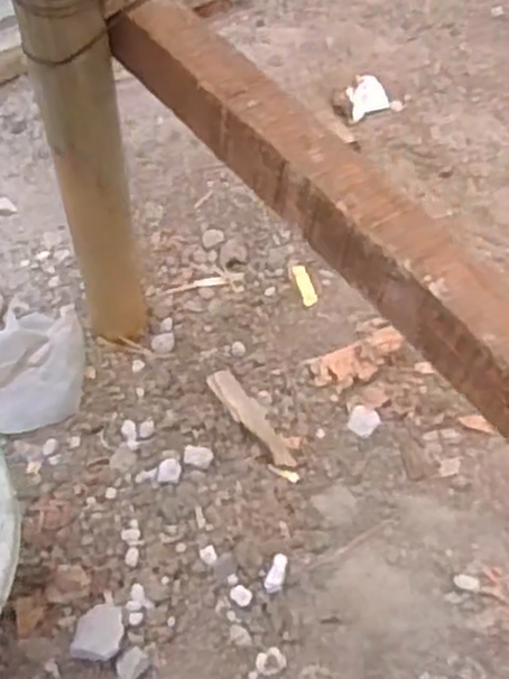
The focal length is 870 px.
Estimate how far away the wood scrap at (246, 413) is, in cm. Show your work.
Edges: (213, 373), (295, 466)
True size ≈ 12.5 cm
Size in the image = √((295 - 213)² + (466 - 373)²) = 124 px
Depth = focal length × true size / size in the image = 870 × 12.5 / 124 = 87.7 cm
